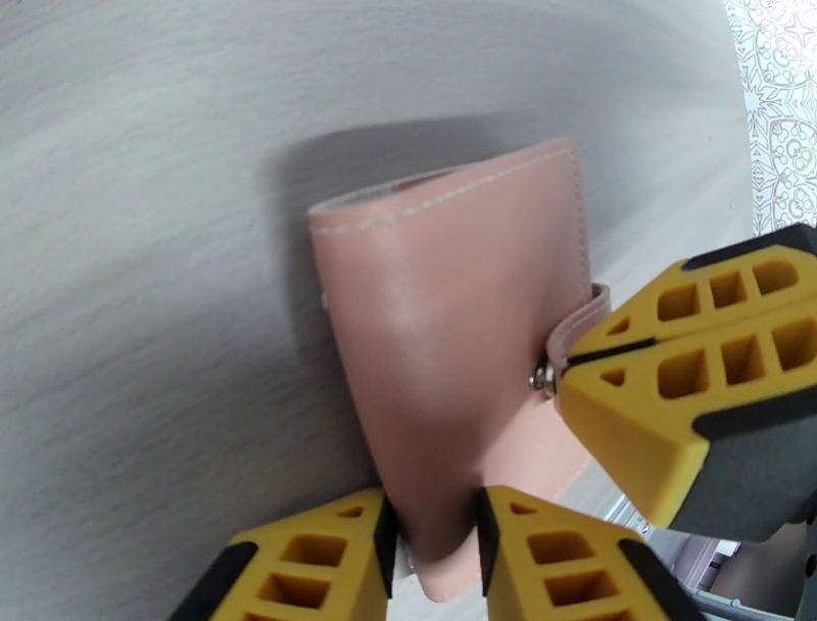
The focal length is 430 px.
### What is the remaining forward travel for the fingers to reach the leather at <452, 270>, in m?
That'd be 0.007 m.

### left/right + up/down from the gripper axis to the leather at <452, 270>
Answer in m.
You'd move 0.003 m right and 0.057 m up.

